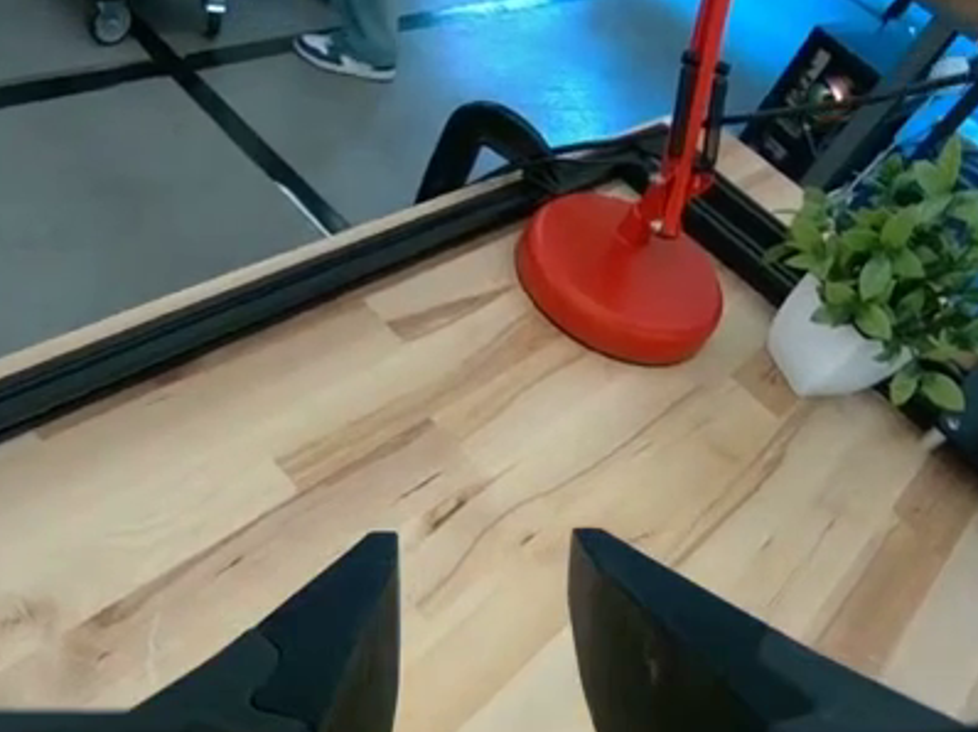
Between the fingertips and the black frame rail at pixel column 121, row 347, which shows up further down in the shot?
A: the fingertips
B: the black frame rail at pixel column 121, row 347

A

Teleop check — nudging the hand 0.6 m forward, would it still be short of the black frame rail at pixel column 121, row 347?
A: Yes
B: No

B

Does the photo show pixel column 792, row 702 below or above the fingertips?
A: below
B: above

A

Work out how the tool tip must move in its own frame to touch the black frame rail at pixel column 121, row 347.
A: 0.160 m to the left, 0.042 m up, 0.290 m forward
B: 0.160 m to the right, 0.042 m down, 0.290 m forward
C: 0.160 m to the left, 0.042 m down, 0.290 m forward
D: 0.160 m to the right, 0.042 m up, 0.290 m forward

C

